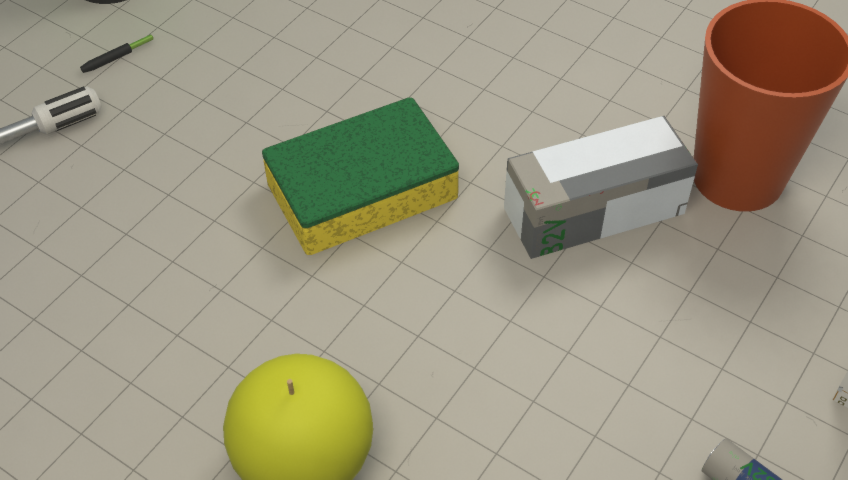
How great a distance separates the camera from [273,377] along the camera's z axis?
20.98 inches

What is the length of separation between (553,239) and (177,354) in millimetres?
223

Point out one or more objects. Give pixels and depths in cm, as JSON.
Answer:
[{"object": "plug", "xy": [113, 54], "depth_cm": 76.3}, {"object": "box", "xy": [598, 186], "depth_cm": 63.2}]

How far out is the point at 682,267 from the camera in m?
0.654

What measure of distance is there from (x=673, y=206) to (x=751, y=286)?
0.065 m

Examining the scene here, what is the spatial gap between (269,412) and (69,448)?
13.2 centimetres

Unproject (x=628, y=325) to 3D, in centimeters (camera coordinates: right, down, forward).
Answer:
(11.5, 4.8, 62.9)

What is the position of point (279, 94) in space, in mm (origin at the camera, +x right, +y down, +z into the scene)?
(-96, -97, 746)

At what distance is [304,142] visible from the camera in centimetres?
67.5

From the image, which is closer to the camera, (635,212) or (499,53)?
(635,212)

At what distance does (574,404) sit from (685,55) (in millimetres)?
290

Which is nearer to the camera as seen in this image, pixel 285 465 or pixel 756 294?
pixel 285 465

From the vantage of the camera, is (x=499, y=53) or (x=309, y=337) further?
(x=499, y=53)

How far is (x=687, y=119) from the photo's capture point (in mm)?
729

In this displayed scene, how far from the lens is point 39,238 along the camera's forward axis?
2.203ft

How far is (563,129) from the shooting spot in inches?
28.51

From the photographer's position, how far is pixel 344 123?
685 millimetres

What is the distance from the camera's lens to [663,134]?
25.87 inches
